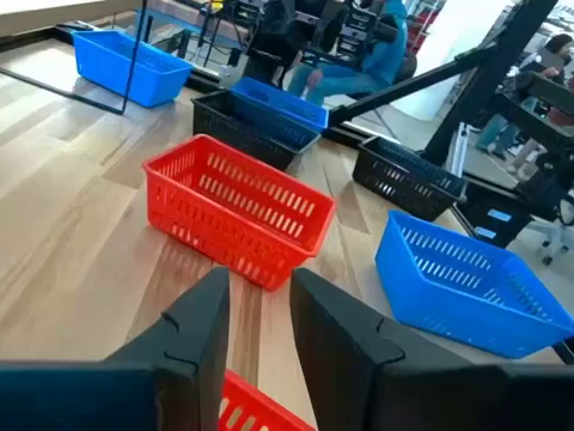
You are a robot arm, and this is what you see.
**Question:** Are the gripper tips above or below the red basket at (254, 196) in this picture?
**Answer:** below

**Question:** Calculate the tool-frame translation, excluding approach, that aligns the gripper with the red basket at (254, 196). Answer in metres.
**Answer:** 0.012 right, 0.059 down

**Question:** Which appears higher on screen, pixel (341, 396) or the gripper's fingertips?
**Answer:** the gripper's fingertips

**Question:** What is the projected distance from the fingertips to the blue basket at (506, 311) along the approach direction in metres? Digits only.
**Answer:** 0.178

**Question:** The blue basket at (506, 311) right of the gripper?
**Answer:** yes

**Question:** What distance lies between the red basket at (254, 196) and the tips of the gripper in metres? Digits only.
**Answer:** 0.293

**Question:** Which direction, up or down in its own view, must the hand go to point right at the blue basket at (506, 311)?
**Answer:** down

